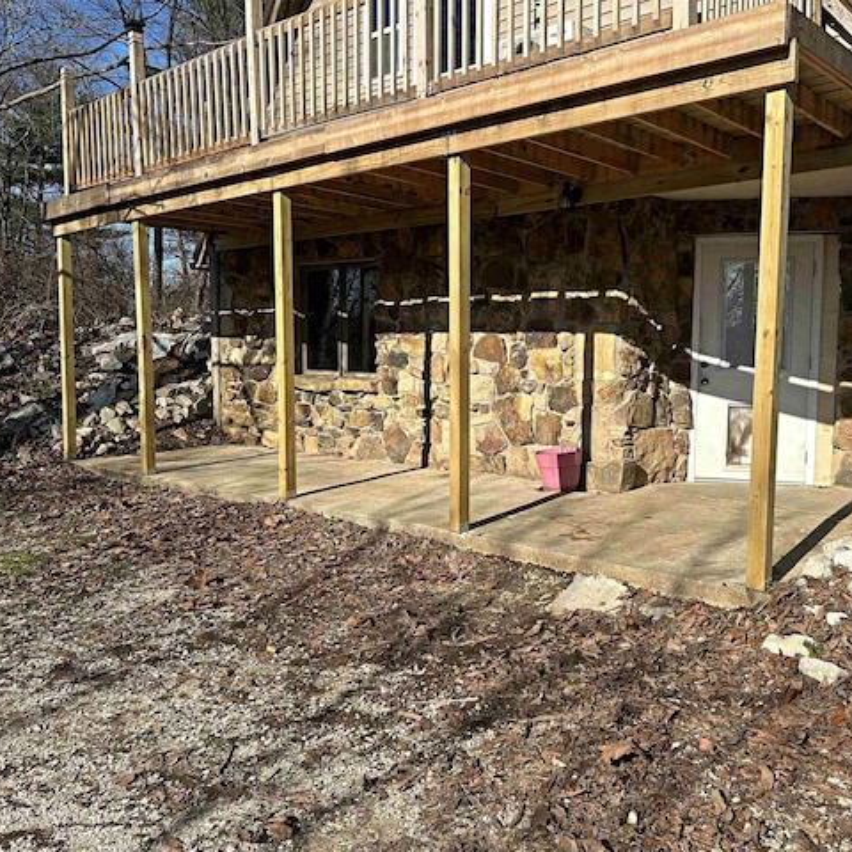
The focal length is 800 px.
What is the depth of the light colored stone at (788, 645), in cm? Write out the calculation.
Edge pixels: (762, 645), (814, 645)
Physical size ≈ 22.8 cm
Apparent size = 814 - 762 = 52 px
Depth = focal length * physical size / apparent size = 800 * 22.8 / 52 = 350.8 cm
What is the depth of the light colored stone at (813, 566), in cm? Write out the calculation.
Edge pixels: (800, 570), (832, 570)
Physical size ≈ 16.2 cm
Apparent size = 832 - 800 = 32 px
Depth = focal length * physical size / apparent size = 800 * 16.2 / 32 = 405.0 cm
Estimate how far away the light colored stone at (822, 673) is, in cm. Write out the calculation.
Edge pixels: (800, 658), (841, 681)
Physical size ≈ 19.1 cm
Apparent size = sqrt((841 - 800)^2 + (681 - 658)^2) = 47 px
Depth = focal length * physical size / apparent size = 800 * 19.1 / 47 = 325.1 cm
